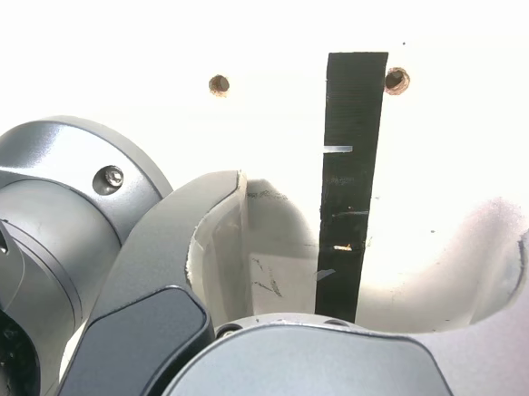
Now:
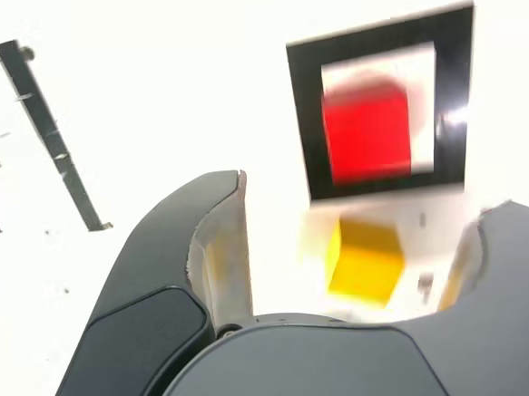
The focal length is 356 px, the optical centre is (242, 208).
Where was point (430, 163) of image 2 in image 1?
out of view
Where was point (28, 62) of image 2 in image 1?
[385, 94]
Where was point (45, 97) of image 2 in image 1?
[377, 160]
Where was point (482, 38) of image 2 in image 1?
out of view
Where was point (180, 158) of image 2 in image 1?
out of view
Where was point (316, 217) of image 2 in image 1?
out of view
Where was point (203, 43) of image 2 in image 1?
out of view
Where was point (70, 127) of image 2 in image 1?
[392, 213]
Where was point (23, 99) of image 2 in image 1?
[329, 152]
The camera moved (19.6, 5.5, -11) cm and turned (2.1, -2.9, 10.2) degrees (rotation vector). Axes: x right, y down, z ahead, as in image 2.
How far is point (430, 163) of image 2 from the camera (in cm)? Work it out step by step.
Same point in image 1: out of view, so can't triangulate
Depth: about 22.2 cm
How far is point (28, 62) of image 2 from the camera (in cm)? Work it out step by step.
Same point in image 1: (385, 94)
Lens distortion: small
Without the rotation = (385, 94) rotated by (-2.1, 2.9, -10.2) degrees = (383, 81)
Parallax in x = 383 - 28 = 355 px
Pixels from centre = 383 - 242 = 141 px
Depth = (focal length * move right - pixels from centre * move ahead) / parallax = (356 * 19.6 - 141 * (-11)) / 355 = (6977.6 - (-1551)) / 355 = 8528.6 / 355 = 24.0 cm
